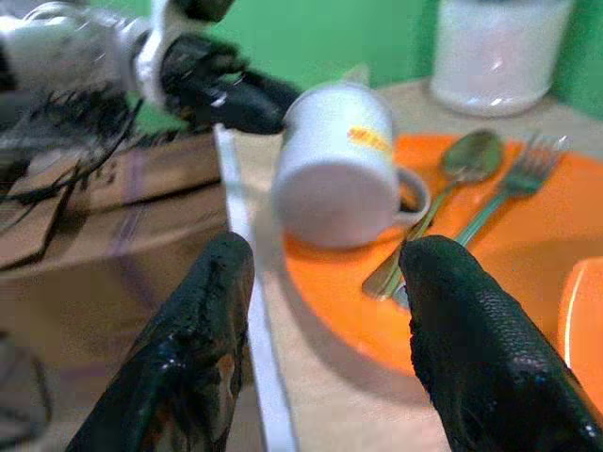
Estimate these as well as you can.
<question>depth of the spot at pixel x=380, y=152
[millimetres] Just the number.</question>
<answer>225</answer>
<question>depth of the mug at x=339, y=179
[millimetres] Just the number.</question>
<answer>218</answer>
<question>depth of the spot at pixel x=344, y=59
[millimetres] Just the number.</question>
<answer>421</answer>
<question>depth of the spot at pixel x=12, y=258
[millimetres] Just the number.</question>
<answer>574</answer>
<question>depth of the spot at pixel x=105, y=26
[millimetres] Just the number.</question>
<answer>273</answer>
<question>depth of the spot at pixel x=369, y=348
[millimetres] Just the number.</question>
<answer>187</answer>
